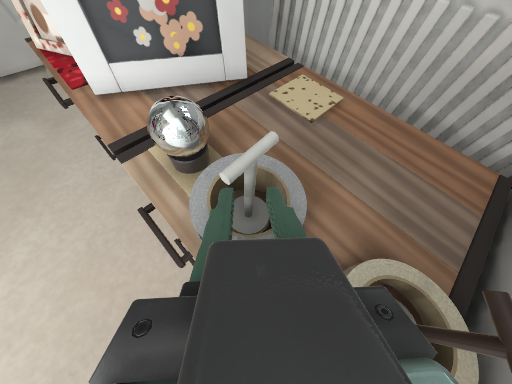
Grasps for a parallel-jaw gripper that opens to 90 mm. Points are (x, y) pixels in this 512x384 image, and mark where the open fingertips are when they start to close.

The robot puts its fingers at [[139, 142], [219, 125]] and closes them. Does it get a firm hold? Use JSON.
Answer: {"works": true}

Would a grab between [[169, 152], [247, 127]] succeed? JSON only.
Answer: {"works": false, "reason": "slips"}

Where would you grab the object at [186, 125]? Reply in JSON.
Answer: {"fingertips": [[137, 139], [218, 118]]}

